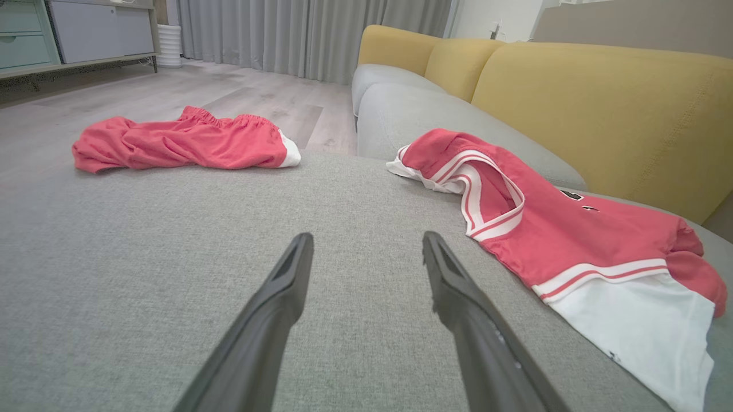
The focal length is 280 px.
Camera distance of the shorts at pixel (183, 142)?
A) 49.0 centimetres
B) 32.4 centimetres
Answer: B) 32.4 centimetres
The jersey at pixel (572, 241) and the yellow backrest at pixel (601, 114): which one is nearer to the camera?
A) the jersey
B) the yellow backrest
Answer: A) the jersey
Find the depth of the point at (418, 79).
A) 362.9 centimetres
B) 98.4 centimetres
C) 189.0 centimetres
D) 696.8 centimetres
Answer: C) 189.0 centimetres
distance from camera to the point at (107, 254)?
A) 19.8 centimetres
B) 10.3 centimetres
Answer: A) 19.8 centimetres
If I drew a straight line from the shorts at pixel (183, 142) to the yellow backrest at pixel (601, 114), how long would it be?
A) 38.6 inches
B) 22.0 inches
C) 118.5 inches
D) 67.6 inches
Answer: A) 38.6 inches
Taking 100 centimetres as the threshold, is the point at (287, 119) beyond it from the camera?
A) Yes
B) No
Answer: A) Yes
